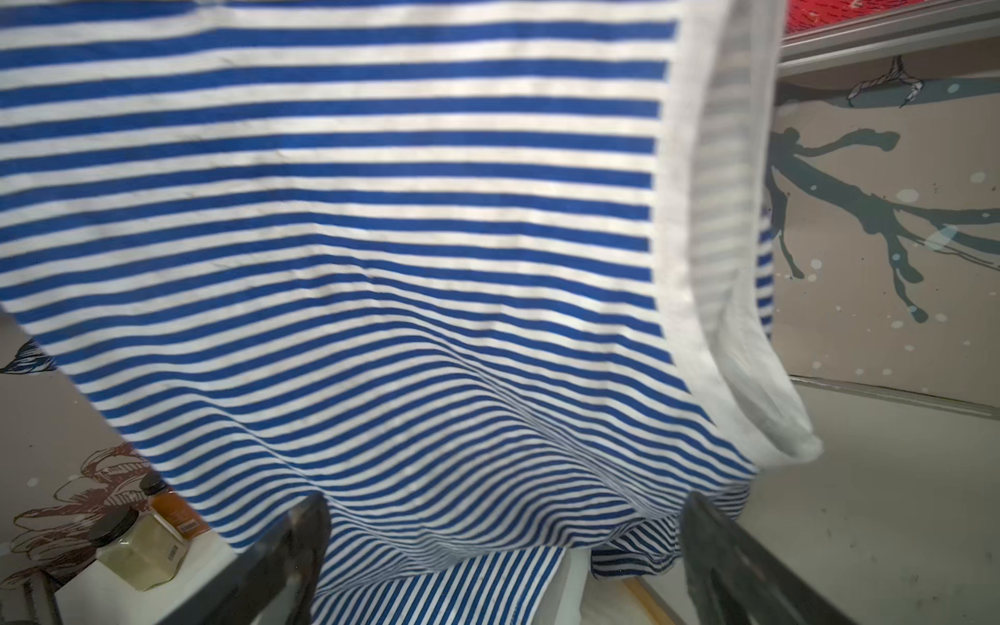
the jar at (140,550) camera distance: 43.8 centimeters
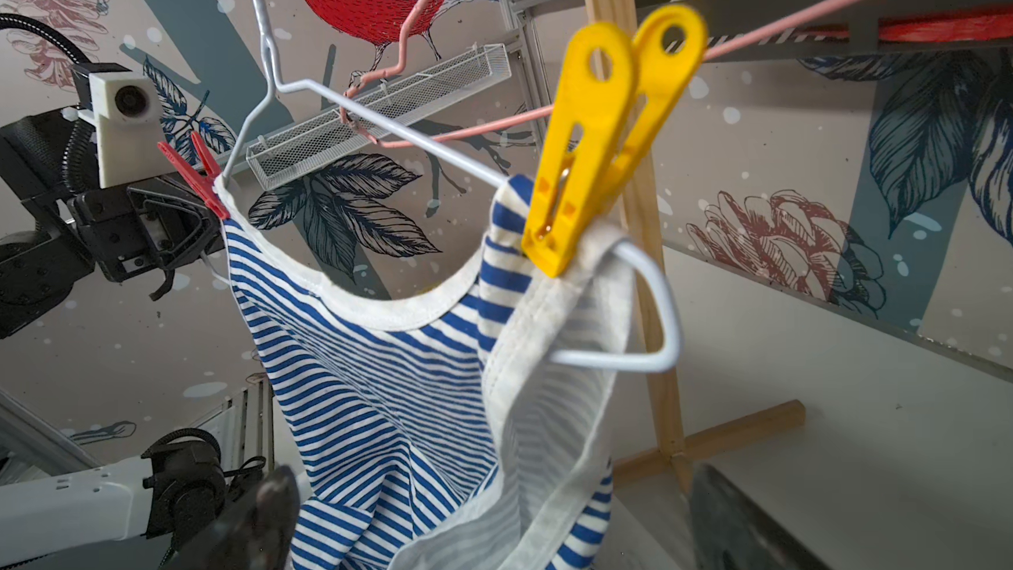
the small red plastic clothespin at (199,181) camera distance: 26.4 centimeters
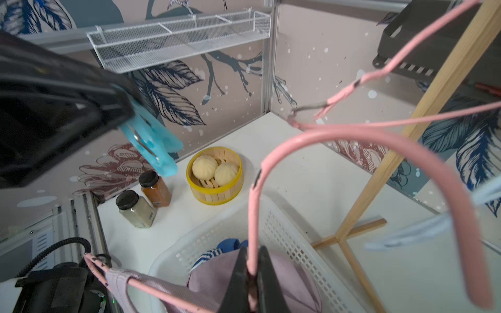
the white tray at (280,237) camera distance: 37.2 centimeters
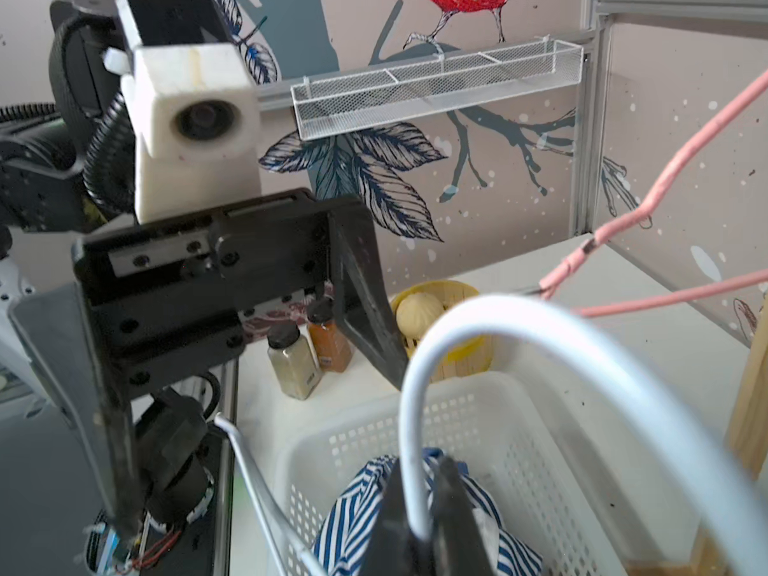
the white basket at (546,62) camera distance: 72.1 centimeters
